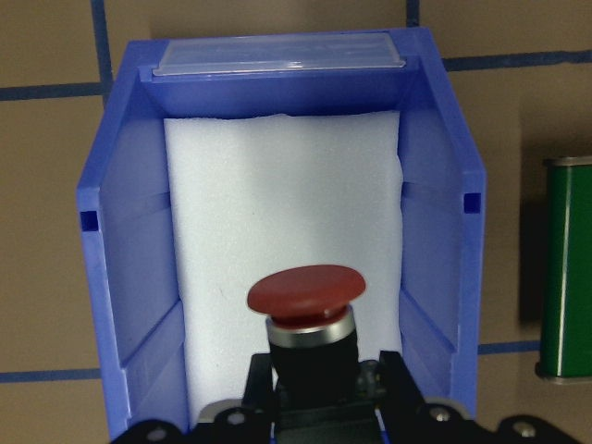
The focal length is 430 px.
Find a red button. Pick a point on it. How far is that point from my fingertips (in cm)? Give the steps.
Where the fingertips would meet: pixel (331, 377), depth ≈ 16.0 cm
Red button: pixel (313, 290), depth ≈ 13.1 cm
Ahead = object depth - fingertip depth = 13.1 - 16.0 = -2.9 cm
Right of the fingertips ≈ -0.8 cm
Down from the fingertips ≈ -3.7 cm
Distance = sqrt(ahead^2 + right^2 + down^2) = sqrt((-2.9)^2 + (-0.8)^2 + (-3.7)^2) = 4.8 cm
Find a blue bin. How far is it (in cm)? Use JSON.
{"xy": [124, 201], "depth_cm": 24.3}
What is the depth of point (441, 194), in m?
0.238
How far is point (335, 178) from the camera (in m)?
0.315
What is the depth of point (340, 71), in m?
0.270
